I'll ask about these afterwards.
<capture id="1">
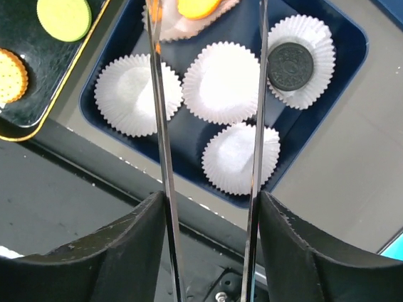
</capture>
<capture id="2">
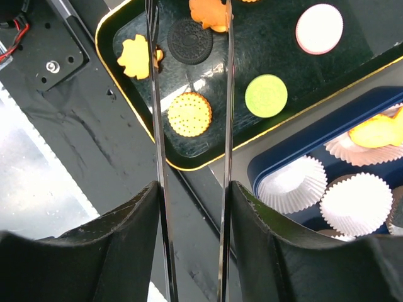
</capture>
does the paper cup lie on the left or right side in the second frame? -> right
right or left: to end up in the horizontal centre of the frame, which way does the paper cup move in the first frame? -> right
